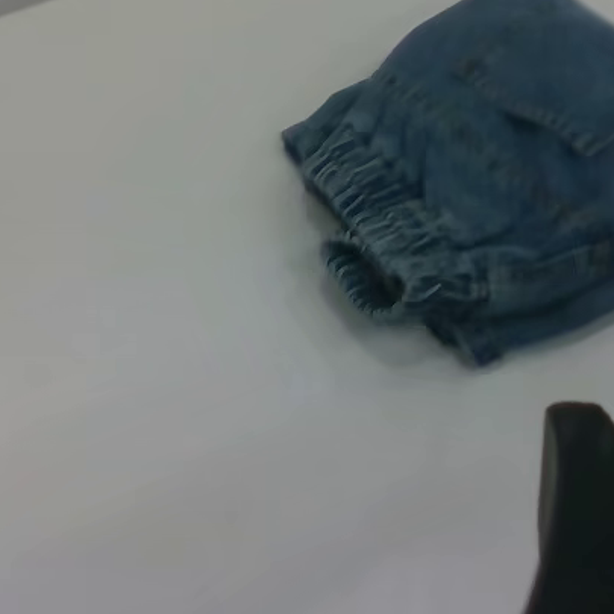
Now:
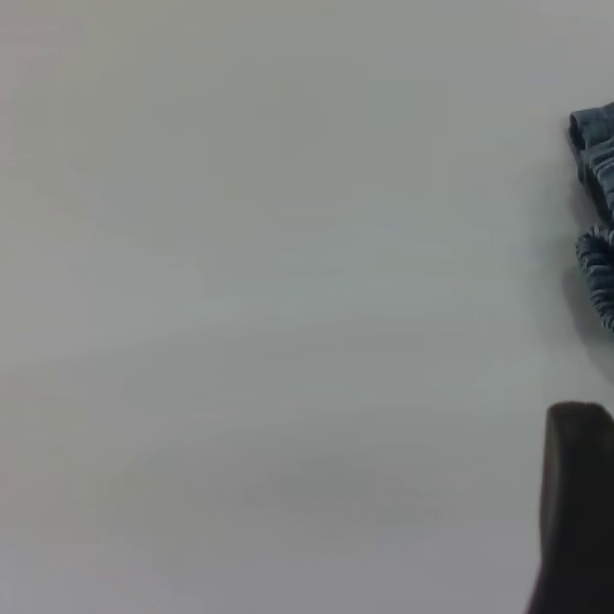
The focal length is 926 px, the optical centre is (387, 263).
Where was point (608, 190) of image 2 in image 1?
[333, 195]
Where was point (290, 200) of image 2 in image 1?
[32, 298]
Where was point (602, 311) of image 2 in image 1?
[362, 307]
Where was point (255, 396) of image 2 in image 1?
[56, 504]
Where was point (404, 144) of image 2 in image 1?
[131, 207]
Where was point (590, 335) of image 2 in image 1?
[360, 331]
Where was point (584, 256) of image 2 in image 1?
[331, 262]
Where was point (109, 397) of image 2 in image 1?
out of view
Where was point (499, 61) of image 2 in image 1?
[199, 100]
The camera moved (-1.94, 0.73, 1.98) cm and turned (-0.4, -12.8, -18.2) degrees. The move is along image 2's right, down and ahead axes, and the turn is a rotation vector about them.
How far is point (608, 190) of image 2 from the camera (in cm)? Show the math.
In image 1: (333, 195)
Lens distortion: small
Without the rotation = (333, 195) rotated by (0.4, 12.8, 18.2) degrees = (563, 207)
Shift in x = 563 - 608 = -45 px
Pixels from centre = 563 - 387 = 176 px
Depth = (focal length * move right - pixels from centre * move ahead) / shift = (926 * (-1.94) - 176 * 1.98) / (-45) = (-1796.44 - 348.48) / (-45) = -2144.92 / (-45) = 47.7 cm
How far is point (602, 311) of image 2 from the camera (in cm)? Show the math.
In image 1: (362, 307)
Lens distortion: small
Without the rotation = (362, 307) rotated by (0.4, 12.8, 18.2) degrees = (556, 324)
Shift in x = 556 - 602 = -46 px
Pixels from centre = 556 - 387 = 169 px
Depth = (focal length * move right - pixels from centre * move ahead) / shift = (926 * (-1.94) - 169 * 1.98) / (-46) = (-1796.44 - 334.62) / (-46) = -2131.06 / (-46) = 46.3 cm
